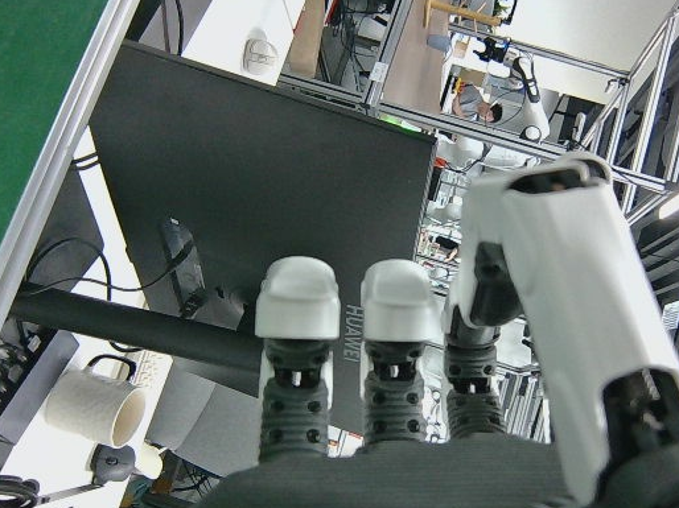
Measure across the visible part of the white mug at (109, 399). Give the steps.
Actual span ≈ 12.6 cm
Edges: (58, 380), (145, 413)
Apparent span = √((145 - 58)² + (413 - 380)²) = 93 px
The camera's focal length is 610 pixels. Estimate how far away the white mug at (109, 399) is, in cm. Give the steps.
Distance = focal length · actual span / apparent span = 610 · 12.6 / 93 = 82.6 cm
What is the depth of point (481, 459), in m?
0.112
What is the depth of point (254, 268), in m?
0.626
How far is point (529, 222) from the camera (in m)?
0.106
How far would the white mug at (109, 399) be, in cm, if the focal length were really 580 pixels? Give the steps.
Distance = focal length · actual span / apparent span = 580 · 12.6 / 93 = 78.6 cm
